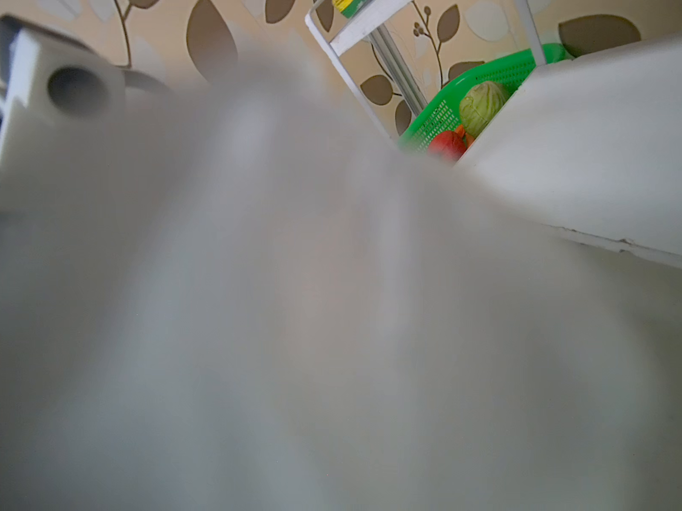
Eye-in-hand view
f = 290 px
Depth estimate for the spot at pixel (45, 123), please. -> Roughly 13.9cm from the viewpoint.
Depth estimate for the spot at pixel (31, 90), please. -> Roughly 12.8cm from the viewpoint.
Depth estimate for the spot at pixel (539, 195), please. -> Roughly 21.8cm from the viewpoint.
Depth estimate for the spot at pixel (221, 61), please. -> Roughly 60.7cm from the viewpoint.
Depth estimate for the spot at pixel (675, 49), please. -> Roughly 20.7cm from the viewpoint.
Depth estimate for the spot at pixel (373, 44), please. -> Roughly 71.4cm from the viewpoint.
